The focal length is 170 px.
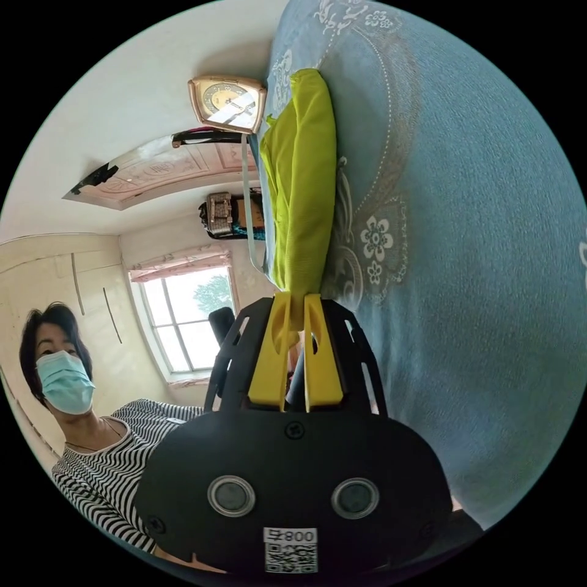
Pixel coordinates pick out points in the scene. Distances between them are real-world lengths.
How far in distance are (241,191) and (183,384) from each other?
4436mm

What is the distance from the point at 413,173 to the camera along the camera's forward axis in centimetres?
8.6

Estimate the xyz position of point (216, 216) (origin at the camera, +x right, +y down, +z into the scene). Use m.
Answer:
(-1.090, -1.091, 2.031)

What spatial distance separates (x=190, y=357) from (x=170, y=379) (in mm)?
892

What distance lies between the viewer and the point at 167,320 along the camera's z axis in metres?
3.271

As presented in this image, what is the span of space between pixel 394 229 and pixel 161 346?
15.962ft

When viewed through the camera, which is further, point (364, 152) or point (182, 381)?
point (182, 381)

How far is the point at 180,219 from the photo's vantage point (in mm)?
2601

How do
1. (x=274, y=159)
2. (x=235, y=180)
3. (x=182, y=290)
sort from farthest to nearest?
(x=182, y=290)
(x=235, y=180)
(x=274, y=159)

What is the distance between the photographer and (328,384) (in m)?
0.065

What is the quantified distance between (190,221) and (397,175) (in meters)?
3.543

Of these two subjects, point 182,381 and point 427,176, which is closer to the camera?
point 427,176

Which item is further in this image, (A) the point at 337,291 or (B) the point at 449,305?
(A) the point at 337,291

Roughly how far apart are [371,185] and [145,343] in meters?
4.719

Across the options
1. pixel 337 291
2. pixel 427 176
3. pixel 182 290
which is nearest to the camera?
pixel 427 176

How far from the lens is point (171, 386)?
337.7cm

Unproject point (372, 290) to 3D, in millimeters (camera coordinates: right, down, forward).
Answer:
(75, -7, 159)

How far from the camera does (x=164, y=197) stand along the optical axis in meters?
1.606

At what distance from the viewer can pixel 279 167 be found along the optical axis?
27.1cm

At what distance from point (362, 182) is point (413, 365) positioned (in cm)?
17.4

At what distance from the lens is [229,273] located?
313.6 cm

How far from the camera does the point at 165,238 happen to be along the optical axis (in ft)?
8.543

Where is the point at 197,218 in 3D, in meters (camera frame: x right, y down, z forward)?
(-1.831, -1.459, 2.683)
